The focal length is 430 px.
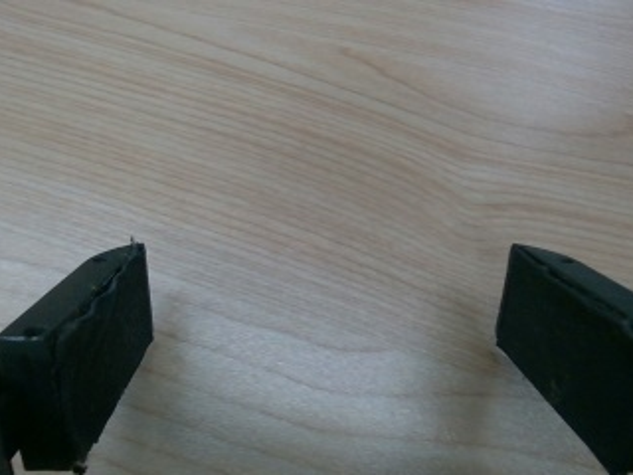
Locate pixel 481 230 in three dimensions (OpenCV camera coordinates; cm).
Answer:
(4.6, -0.2, 12.4)

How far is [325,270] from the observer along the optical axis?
11.4 cm

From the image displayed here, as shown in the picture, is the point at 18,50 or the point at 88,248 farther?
the point at 18,50

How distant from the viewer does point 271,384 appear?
10.0 centimetres

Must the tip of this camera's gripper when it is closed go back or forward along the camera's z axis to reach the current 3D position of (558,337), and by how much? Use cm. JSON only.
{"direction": "back", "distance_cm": 3.7}

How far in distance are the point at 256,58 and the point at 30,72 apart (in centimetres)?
7.4

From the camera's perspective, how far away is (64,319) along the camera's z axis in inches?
2.30

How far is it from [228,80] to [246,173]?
1.46 inches

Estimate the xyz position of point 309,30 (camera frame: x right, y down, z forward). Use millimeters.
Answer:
(-3, -74, 153)

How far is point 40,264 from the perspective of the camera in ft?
0.350

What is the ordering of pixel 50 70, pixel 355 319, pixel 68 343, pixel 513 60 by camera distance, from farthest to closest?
pixel 513 60
pixel 50 70
pixel 355 319
pixel 68 343

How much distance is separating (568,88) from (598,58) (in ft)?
0.070

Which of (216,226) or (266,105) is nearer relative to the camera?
(216,226)

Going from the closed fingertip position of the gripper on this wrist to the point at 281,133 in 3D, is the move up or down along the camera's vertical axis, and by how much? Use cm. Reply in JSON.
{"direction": "up", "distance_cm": 3.8}

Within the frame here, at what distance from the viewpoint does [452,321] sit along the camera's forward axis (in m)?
0.111

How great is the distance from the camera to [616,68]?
0.520 ft

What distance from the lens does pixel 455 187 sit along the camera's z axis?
130 mm

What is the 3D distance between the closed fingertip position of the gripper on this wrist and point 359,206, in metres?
0.021

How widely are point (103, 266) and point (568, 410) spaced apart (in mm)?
84

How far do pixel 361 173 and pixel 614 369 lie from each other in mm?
80

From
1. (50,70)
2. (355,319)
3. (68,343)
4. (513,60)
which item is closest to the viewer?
(68,343)

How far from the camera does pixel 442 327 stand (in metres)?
0.110

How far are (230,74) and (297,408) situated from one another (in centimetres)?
10.5

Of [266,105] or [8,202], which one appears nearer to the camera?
[8,202]

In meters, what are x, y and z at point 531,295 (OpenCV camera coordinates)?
(0.040, 0.011, 0.082)

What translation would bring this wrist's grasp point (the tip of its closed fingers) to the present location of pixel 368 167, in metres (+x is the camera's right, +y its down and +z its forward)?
(0.014, -0.027, 0.017)

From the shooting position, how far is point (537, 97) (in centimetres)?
14.9
